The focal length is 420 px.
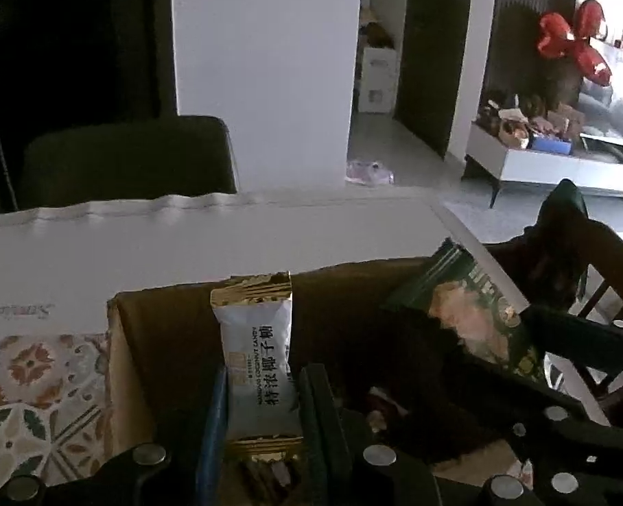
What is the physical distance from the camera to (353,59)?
1304 millimetres

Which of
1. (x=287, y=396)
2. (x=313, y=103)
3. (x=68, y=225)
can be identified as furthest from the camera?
(x=313, y=103)

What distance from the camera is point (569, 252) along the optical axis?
0.615 m

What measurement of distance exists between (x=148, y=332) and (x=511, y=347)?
0.685 feet

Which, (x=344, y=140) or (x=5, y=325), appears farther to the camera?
(x=344, y=140)

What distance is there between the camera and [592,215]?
2342 millimetres

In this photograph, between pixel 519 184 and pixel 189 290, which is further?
pixel 519 184

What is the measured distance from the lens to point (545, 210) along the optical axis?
0.648 metres

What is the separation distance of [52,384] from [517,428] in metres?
0.390

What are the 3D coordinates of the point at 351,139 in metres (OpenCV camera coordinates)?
(0.300, -0.821, 2.981)

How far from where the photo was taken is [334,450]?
0.265 feet

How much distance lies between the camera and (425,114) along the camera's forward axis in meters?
3.015

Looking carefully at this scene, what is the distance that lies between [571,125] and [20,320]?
109.57 inches

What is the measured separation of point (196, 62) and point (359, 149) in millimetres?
1789

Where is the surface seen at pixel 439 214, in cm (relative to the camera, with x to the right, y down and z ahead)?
(20.7, -6.2, 65.8)

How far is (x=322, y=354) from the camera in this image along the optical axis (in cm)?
31.1

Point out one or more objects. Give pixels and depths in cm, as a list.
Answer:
- white coconut candy packet [255, 352]: 12.0 cm
- green cracker packet [468, 311]: 14.8 cm
- white table [200, 229]: 57.1 cm

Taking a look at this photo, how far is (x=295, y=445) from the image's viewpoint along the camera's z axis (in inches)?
4.26
